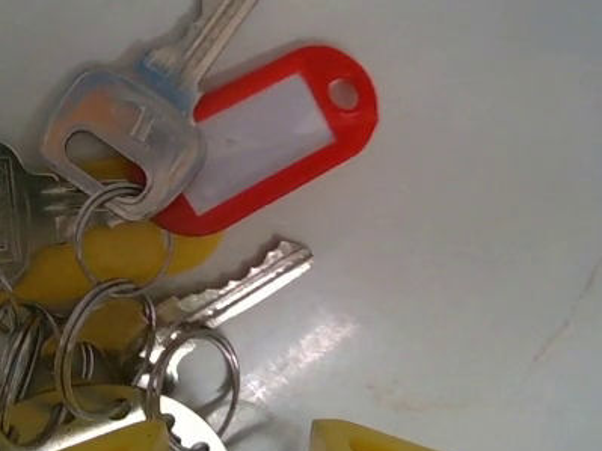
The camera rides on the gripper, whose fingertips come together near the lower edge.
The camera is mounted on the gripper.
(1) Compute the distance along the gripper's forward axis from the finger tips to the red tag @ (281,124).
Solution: approx. 3.7cm
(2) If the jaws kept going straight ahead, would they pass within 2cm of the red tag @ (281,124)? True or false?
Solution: false
